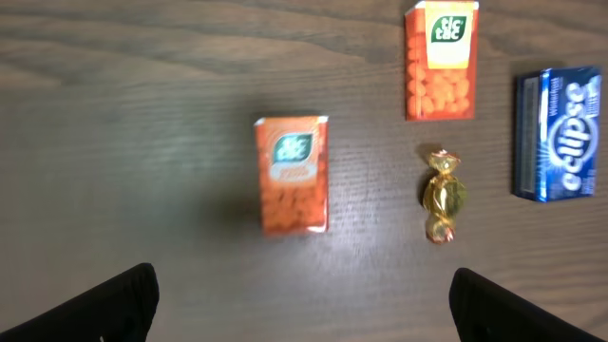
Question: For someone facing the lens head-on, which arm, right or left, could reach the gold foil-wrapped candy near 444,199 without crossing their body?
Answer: left

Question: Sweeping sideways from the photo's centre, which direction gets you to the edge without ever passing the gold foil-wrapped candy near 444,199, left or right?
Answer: left

